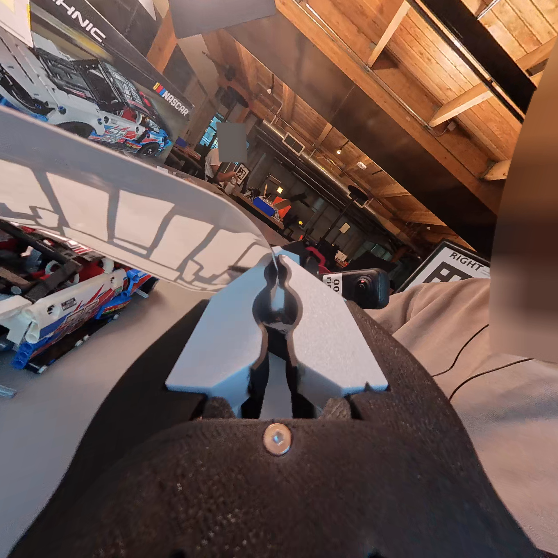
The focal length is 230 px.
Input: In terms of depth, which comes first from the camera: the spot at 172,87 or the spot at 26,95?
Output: the spot at 26,95
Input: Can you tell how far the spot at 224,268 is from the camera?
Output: 13.5 centimeters
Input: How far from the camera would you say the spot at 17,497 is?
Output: 11.6 centimeters
